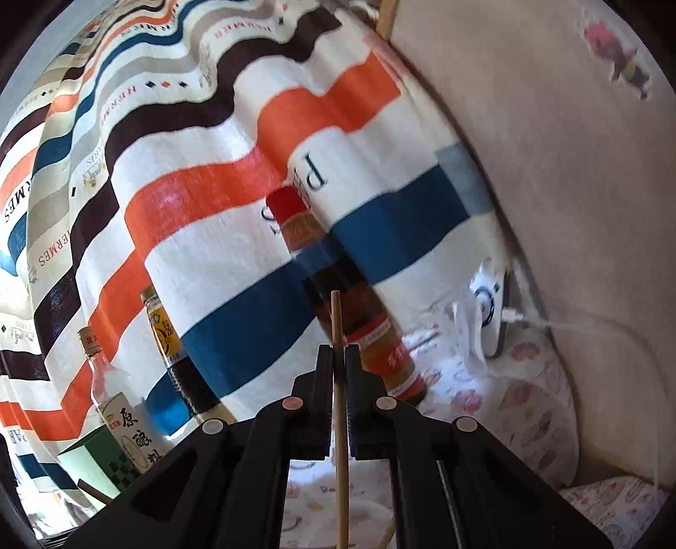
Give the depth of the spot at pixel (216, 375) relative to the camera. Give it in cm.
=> 19.3
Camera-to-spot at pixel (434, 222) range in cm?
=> 23.2
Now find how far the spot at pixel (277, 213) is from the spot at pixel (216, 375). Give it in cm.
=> 16.6
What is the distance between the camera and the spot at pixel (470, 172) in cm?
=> 18.3
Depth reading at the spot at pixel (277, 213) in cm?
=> 25.2
